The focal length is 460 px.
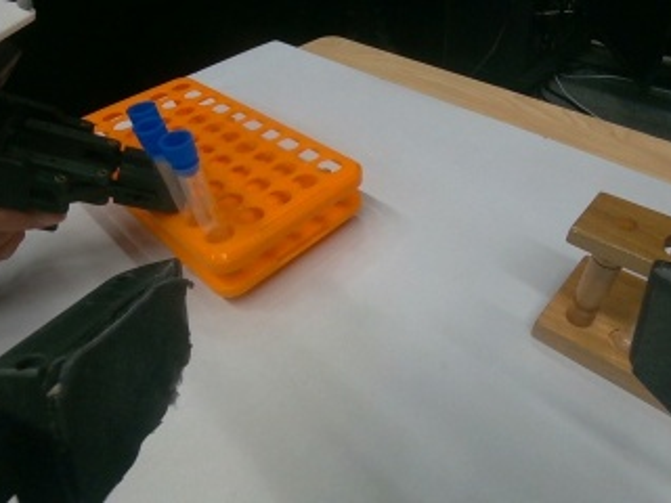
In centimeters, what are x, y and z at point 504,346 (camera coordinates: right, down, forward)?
(9.6, 5.4, 25.3)

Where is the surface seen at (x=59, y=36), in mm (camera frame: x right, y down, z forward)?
(-546, -428, 932)

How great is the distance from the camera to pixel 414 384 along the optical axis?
0.244m

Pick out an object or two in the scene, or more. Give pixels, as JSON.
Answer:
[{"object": "wooden rack", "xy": [617, 279]}]

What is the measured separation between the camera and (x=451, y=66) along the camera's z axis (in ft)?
5.064

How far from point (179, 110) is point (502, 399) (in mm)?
340

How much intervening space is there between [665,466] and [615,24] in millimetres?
1888

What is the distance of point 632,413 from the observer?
0.218m

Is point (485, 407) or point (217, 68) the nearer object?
point (485, 407)

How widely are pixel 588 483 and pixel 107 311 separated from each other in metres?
0.219

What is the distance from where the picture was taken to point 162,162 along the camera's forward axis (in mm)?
245

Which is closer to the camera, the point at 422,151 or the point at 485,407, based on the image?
the point at 485,407

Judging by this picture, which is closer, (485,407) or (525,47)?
(485,407)

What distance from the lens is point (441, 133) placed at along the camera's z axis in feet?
1.372

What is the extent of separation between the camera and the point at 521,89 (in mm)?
1609

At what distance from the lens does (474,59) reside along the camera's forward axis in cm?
148.9

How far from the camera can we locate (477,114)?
43.6 centimetres

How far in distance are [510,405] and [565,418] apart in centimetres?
2.6
